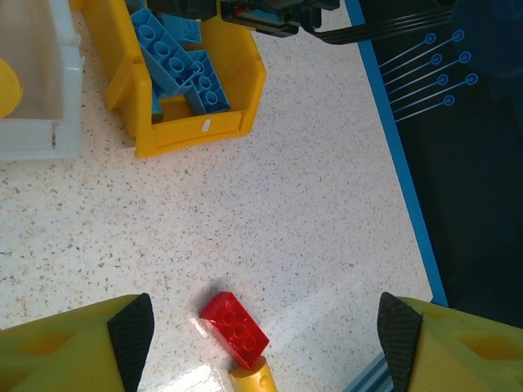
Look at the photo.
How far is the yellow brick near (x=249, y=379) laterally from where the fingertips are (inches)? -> About 0.5 in to the left, I think.
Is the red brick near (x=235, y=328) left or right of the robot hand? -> Should be left.
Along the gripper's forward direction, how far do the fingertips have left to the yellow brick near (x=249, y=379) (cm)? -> 10.3 cm forward.
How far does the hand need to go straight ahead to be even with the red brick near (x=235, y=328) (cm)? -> 12.8 cm forward.
